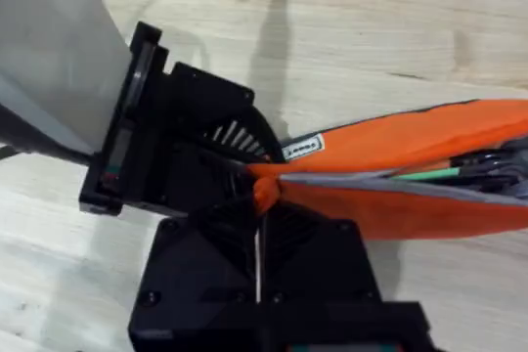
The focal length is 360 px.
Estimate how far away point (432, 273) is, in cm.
29.2
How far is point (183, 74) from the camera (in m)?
0.210
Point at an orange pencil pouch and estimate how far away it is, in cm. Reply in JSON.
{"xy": [333, 179], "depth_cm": 23.0}
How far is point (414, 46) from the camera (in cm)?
31.9
